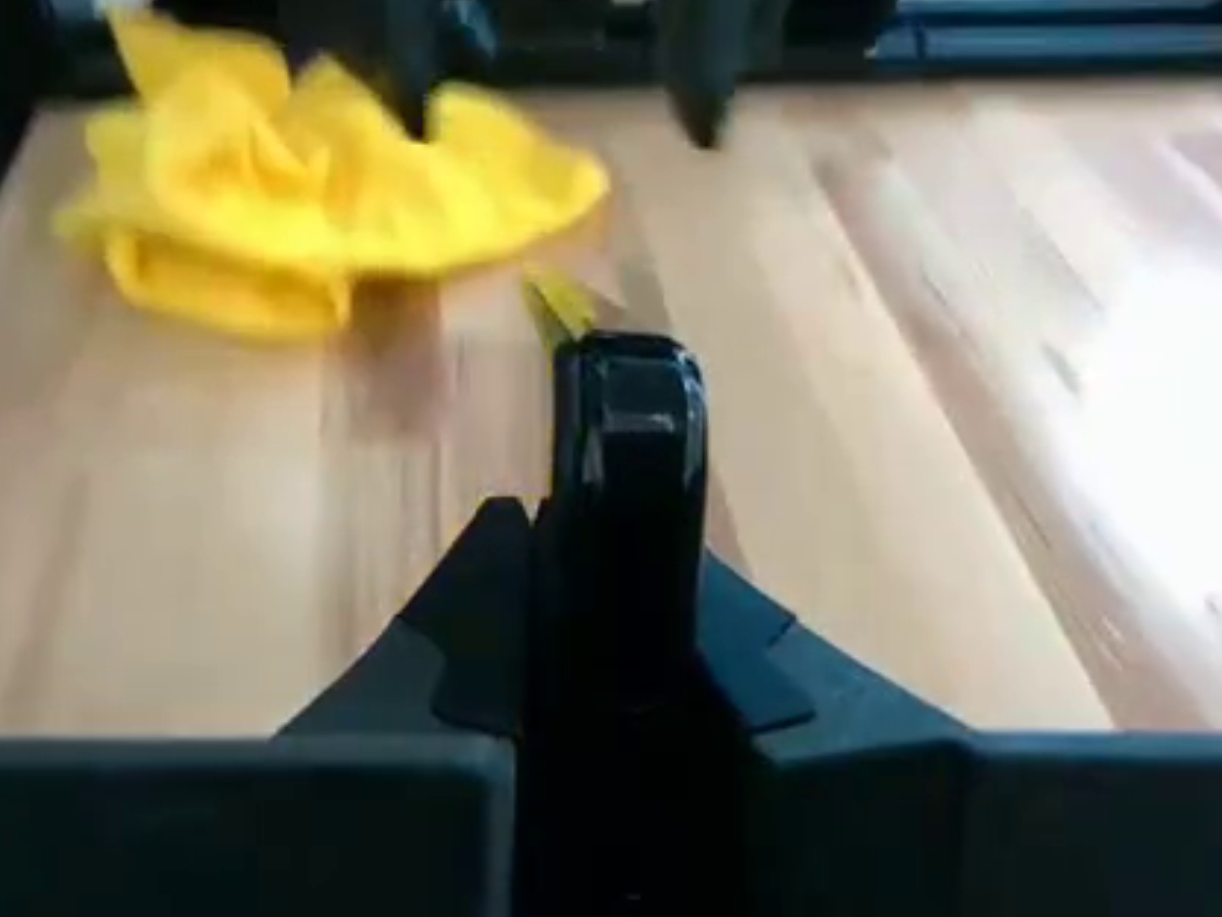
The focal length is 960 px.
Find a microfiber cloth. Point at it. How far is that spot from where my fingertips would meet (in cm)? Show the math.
Where the fingertips would meet: at (586, 550), depth ≈ 10.9 cm
Microfiber cloth: at (268, 198), depth ≈ 38.7 cm
Ahead = object depth − fingertip depth = 38.7 − 10.9 = 27.8 cm
Right of the fingertips ≈ -10.1 cm
Down from the fingertips ≈ -9.4 cm
Straight-line distance = √(ahead² + right² + down²) = √(27.8² + (-10.1)² + (-9.4)²) = 31.0 cm
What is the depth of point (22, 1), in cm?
45.2
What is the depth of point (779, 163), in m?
0.467
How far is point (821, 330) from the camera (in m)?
0.385
